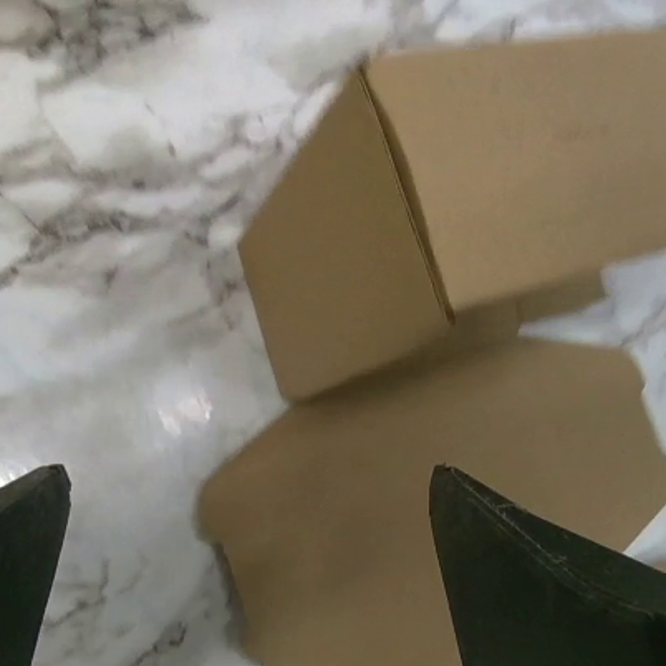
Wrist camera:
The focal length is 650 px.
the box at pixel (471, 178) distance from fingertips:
8 cm
